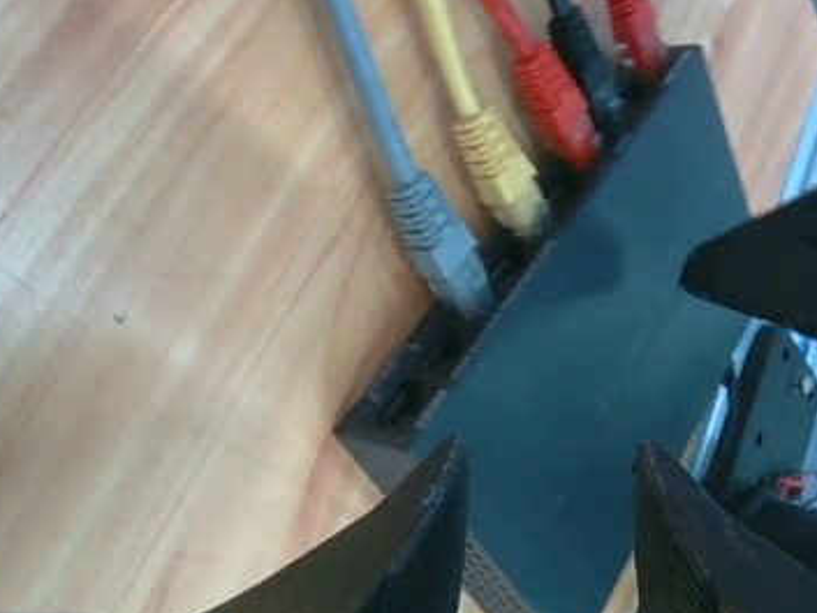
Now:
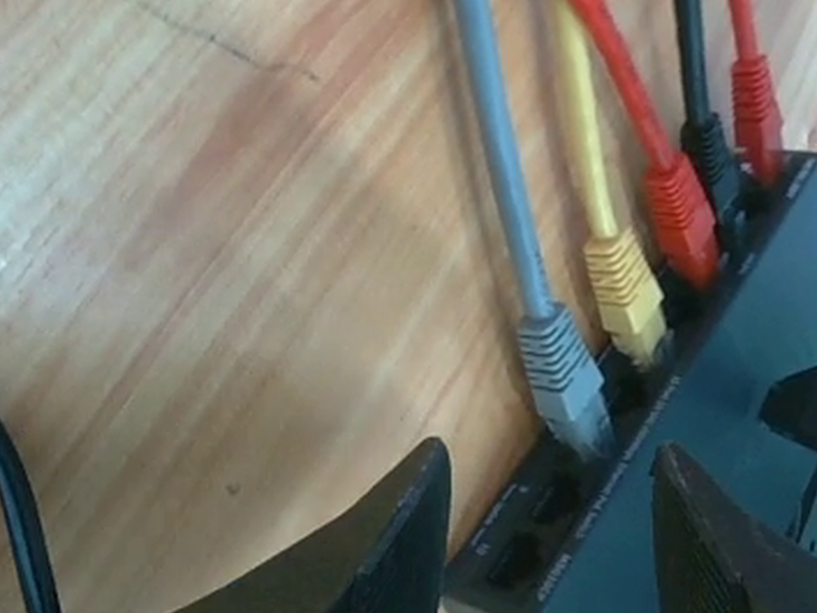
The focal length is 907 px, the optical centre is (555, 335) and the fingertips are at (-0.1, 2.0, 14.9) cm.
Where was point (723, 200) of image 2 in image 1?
[594, 85]
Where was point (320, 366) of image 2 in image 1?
[193, 220]
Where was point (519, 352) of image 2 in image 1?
[392, 217]
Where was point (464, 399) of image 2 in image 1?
[348, 260]
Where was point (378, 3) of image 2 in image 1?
out of view
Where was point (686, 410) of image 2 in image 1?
[566, 271]
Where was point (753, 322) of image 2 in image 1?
[633, 193]
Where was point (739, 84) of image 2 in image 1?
out of view
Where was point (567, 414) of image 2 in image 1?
[441, 270]
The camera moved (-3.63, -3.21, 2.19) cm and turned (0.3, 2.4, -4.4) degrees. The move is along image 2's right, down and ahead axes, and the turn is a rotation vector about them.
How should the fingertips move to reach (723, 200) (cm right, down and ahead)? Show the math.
Match in image 1: (594, 85)
Lens distortion: small
Corrected for the turn = (594, 85) rotated by (-0.3, -2.4, 4.4) degrees = (575, 93)
Disparity in x = 575 - 723 = -148 px
Pixels from centre = 575 - 555 = 20 px
Depth = (focal length × move right - pixels from centre × move ahead) / disparity = (907 × (-3.63) - 20 × 2.19) / (-148) = (-3292.41 - 43.8) / (-148) = -3336.21 / (-148) = 22.5 cm
Right of the camera = (x - centre x) × depth / focal length = (723 - 555) × 22.5 / 907 = 4.2 cm
Down from the camera = (y - centre y) × depth / focal length = (200 - 335) × 22.5 / 907 = -3.3 cm
Offset = (right, down, depth) - fingertips = (4.2, -3.3, 22.5) - (-0.1, 2.0, 14.9) = (4.3, -5.3, 7.6) cm
Between the fingers? no
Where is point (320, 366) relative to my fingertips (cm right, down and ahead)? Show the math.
Match in image 1: (193, 220)
Lens distortion: small
Corrected for the turn = (193, 220) rotated by (-0.3, -2.4, 4.4) degrees = (158, 193)
Disparity in y = 193 - 366 = -173 px
Pixels from centre = 193 - 335 = -142 px
Depth = (focal length × move down - pixels from centre × move ahead) / disparity = (907 × (-3.21) - (-142) × 2.19) / (-173) = (-2911.47 - (-310.98)) / (-173) = -2600.49 / (-173) = 15.0 cm
Right of the camera = (x - centre x) × depth / focal length = (320 - 555) × 15.0 / 907 = -3.9 cm
Down from the camera = (y - centre y) × depth / focal length = (366 - 335) × 15.0 / 907 = 0.5 cm
Offset = (right, down, depth) - fingertips = (-3.9, 0.5, 15.0) - (-0.1, 2.0, 14.9) = (-3.8, -1.5, 0.1) cm
Between the fingers? maybe
